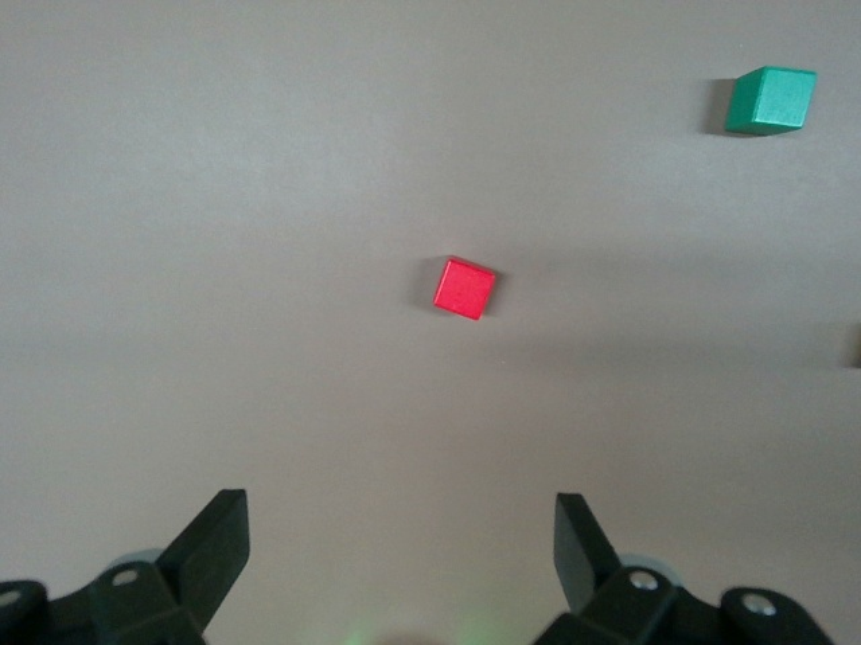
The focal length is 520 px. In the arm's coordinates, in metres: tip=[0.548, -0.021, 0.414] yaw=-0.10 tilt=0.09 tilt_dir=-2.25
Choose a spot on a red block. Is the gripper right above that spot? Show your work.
Red block: pixel (464, 288)
Where the gripper would land: (443, 322)
Offset right in the picture ≈ 0.024 m
Offset up in the picture ≈ 0.043 m
Picture right, in the arm's axes = (cos(yaw), sin(yaw)) = (cos(-0.10), sin(-0.10)) = (0.995, -0.100)
Picture up, in the arm's axes = (-sin(yaw), cos(yaw)) = (0.100, 0.995)
Move = offset right × picture right + offset up × picture up = 0.024 × (0.995, -0.100) + 0.043 × (0.100, 0.995) = (0.028, 0.040) m
Goal = tip + move = (0.548, -0.021) + (0.028, 0.040) = (0.576, 0.019) m
Distance to move = √(0.028² + 0.040²) = 0.049 m
Lined up (within 0.02 m)? 0.049 ≥ 0.02, so no
